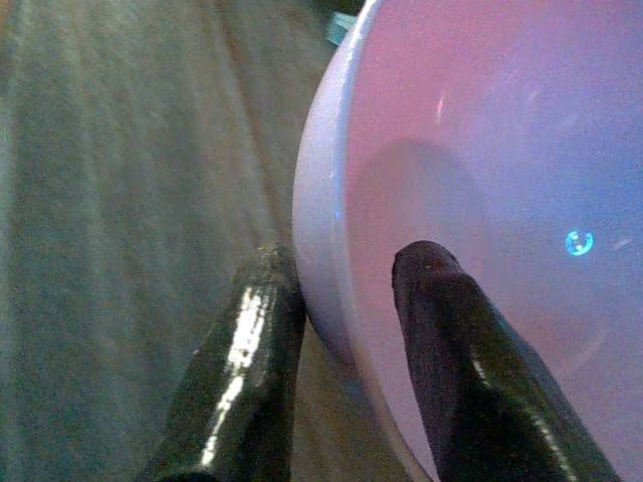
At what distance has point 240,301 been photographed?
72 millimetres

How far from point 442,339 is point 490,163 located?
10.8 cm

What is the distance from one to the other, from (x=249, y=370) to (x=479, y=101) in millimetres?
134

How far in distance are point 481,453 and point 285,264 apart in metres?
0.05

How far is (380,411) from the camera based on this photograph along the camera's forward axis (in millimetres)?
74

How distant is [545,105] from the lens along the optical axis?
154 millimetres

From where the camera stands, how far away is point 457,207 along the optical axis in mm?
154

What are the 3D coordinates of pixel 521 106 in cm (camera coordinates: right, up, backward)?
(7.6, 4.9, -15.4)

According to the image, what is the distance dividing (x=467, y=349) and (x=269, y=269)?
3.8 cm

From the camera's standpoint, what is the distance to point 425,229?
14.5 centimetres

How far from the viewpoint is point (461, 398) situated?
0.06m

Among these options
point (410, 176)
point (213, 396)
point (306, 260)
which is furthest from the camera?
point (410, 176)

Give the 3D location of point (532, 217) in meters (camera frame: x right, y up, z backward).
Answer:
(0.084, 0.007, -0.160)

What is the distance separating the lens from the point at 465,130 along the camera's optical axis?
0.15 m

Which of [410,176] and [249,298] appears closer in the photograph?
[249,298]

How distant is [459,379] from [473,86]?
0.395 ft

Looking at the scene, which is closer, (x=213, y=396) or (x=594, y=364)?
(x=213, y=396)

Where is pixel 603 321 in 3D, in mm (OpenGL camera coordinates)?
(111, -34, -159)

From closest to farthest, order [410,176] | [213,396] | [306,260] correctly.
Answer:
[213,396], [306,260], [410,176]

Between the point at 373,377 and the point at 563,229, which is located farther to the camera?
the point at 563,229

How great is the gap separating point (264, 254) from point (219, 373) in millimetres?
31

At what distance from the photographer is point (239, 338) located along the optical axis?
65 mm

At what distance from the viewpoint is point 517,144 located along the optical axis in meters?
0.15
